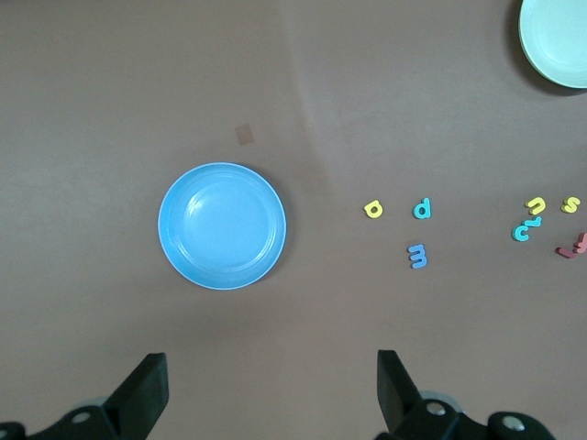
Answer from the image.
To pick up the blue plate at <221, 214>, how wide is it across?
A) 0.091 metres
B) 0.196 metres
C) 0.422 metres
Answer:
B)
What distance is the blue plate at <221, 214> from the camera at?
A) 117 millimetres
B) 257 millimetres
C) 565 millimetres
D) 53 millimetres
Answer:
C)
